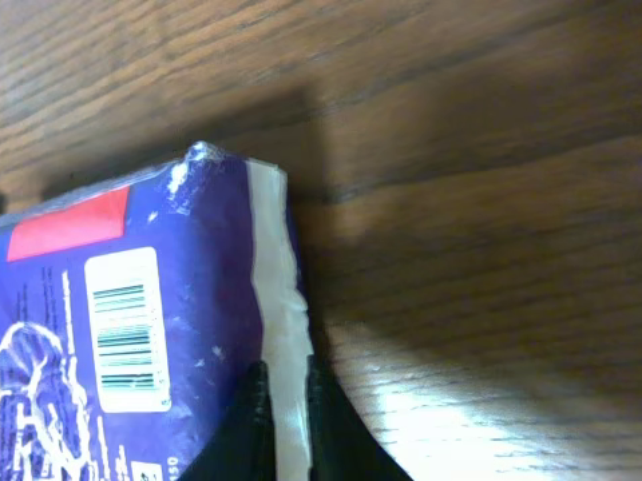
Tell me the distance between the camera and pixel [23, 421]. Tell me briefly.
Roughly 3.7 inches.
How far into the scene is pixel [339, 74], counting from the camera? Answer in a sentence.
The depth is 5.0 inches.
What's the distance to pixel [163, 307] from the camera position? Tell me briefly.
Somewhere near 3.3 inches.
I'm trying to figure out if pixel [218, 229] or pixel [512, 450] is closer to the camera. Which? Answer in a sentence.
It's pixel [218, 229].
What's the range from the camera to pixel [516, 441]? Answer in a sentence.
That's 4.5 inches.
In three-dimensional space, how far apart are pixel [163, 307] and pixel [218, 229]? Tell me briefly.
roughly 0.8 inches
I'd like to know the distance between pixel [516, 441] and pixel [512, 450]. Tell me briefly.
About 0.1 inches, straight-line.
